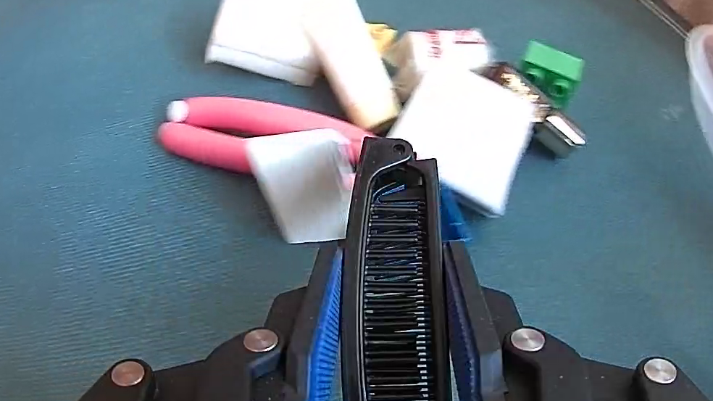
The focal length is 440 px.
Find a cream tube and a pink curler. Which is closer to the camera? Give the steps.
Cream tube: pixel (345, 48), depth ~ 21.6 cm
Pink curler: pixel (217, 146), depth ~ 19.4 cm
Depths: 19.4 < 21.6
Answer: pink curler
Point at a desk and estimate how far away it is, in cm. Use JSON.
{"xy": [34, 237], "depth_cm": 16.5}
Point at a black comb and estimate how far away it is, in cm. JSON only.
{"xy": [396, 309], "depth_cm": 10.1}
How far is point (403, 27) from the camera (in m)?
0.28
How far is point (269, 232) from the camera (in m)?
0.18
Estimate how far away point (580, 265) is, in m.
0.18
